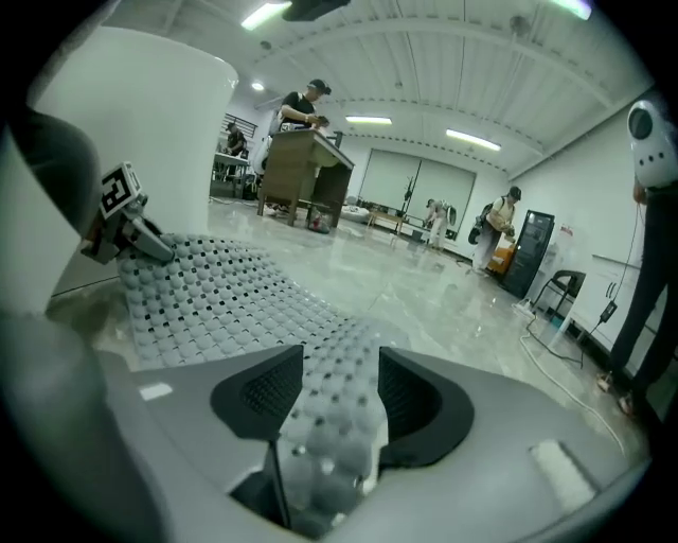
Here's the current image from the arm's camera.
What's the depth to the wooden desk at (x=302, y=170)? Measure in metres. 0.99 m.
Please compare the spot at (x=265, y=180) and the spot at (x=318, y=138) and say which is nearer to the camera. The spot at (x=318, y=138).
Tell me if the spot at (x=277, y=242) is nearer to the camera than 0.3 m. No.
Range to the spot at (x=309, y=137)? Measure in metres. 0.91 m.
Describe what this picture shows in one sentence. A fisheye view from a gripper shows its two dark-padded jaws and a grey, bumpy mat with holes that another gripper is holding at the left, in a bright room with a glossy floor where several people stand around.
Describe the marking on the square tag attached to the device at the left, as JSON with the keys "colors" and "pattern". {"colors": ["black", "white"], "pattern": "blocky square marker, like a fiducial code"}
